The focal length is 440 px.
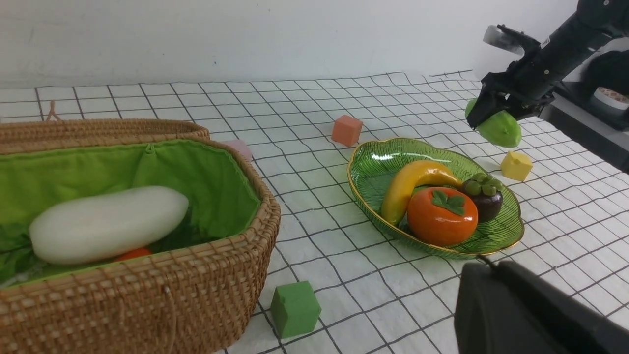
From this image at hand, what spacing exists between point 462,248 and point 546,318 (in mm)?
503

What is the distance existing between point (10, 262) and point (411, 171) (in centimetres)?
47.4

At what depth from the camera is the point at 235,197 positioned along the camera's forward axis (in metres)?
0.418

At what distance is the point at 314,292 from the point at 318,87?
569 mm

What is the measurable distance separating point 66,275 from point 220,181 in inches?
6.89

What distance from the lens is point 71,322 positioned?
0.275 meters

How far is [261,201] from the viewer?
0.387m

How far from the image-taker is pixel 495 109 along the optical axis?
25.72 inches

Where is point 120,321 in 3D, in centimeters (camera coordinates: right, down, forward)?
(-12.9, 9.1, 29.1)

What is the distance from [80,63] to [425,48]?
30.13 inches

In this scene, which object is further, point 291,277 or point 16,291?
point 291,277

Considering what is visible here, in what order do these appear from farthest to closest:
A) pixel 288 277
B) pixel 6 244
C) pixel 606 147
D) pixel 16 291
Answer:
pixel 606 147, pixel 288 277, pixel 6 244, pixel 16 291

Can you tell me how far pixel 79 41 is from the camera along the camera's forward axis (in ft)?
2.259

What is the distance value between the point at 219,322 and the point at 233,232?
0.087 metres

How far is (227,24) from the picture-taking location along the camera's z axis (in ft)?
2.613

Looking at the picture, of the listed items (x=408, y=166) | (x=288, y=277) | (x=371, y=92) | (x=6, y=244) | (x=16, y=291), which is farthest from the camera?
(x=371, y=92)

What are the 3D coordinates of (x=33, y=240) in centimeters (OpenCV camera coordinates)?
(-23.3, 4.7, 36.6)

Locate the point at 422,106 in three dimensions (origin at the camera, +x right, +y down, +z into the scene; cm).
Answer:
(23.5, -17.1, 100.0)

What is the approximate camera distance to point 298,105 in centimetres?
85.6

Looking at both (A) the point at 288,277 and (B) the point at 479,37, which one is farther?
(B) the point at 479,37

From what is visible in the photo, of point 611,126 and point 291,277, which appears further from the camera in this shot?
point 611,126

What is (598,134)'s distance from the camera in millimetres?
1279

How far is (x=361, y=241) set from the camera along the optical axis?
0.569m
